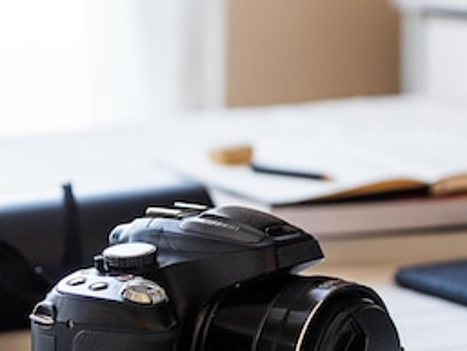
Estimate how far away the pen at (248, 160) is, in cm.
163.7
